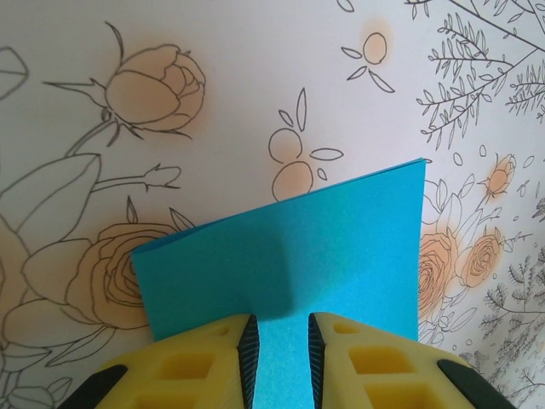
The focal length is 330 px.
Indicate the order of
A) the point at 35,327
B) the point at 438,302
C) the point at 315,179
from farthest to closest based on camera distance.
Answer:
the point at 438,302 → the point at 315,179 → the point at 35,327

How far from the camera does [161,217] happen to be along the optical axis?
0.238ft

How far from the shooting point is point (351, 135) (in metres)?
0.09

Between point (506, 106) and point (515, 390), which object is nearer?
point (506, 106)

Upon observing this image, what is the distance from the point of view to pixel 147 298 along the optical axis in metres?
0.07

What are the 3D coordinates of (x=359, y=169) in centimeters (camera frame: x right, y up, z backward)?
(2.5, 1.0, -9.8)

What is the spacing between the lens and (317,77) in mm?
82

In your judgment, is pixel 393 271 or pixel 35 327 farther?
pixel 393 271

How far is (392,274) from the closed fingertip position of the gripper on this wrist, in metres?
0.05

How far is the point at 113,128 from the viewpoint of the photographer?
0.06 metres

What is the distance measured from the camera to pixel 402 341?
71 mm

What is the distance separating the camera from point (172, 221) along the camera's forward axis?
0.07 meters

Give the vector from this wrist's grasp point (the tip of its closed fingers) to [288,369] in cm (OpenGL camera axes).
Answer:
(0.2, -1.8, -1.1)

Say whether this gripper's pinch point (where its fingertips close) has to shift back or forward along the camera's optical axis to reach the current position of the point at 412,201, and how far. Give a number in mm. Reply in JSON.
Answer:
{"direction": "forward", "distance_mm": 19}

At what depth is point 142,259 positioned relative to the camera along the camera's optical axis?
0.238 ft

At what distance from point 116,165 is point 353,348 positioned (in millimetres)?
61

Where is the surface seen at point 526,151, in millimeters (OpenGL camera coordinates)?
(111, 24, -145)

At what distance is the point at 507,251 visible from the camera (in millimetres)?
163

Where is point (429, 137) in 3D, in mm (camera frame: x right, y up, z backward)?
(51, 22, -110)

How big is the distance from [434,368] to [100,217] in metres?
0.07

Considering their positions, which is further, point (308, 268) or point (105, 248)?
point (308, 268)

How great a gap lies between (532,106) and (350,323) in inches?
4.96

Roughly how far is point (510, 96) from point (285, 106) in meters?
0.10

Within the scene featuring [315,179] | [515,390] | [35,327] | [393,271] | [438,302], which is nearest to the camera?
[35,327]

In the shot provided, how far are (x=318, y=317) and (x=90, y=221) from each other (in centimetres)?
5.8

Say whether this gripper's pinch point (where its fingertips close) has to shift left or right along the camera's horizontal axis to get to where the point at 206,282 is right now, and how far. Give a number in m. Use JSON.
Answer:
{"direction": "left", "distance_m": 0.019}

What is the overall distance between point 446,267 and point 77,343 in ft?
0.43
